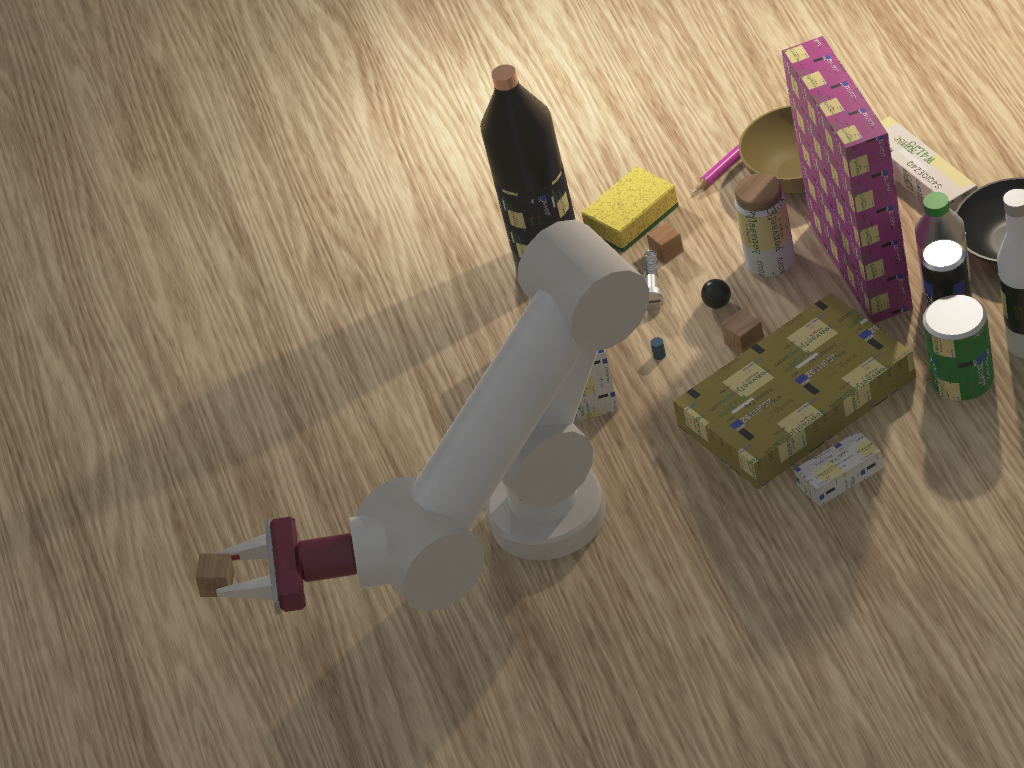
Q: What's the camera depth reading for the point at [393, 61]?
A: 14.8 feet.
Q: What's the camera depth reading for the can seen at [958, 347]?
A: 12.5 feet.
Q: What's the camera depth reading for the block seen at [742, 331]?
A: 13.0 feet.
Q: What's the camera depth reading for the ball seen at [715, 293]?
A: 13.2 feet.
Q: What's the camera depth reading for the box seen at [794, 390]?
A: 12.7 feet.
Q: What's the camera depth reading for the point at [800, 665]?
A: 11.9 feet.
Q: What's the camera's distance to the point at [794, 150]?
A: I'd say 13.9 feet.
